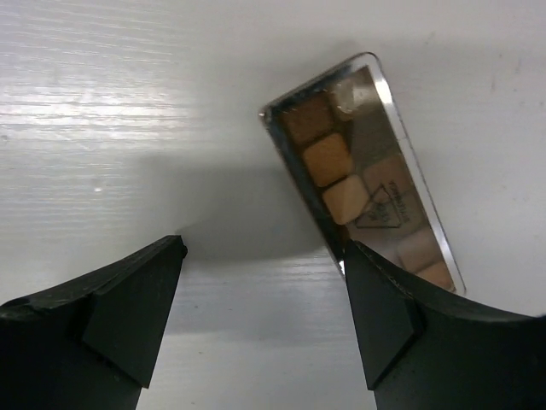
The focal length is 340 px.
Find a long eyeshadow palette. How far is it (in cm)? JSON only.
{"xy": [336, 130], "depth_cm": 12.4}
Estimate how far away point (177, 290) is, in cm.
14.3
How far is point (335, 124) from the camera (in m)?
0.124
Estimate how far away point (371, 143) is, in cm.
12.7
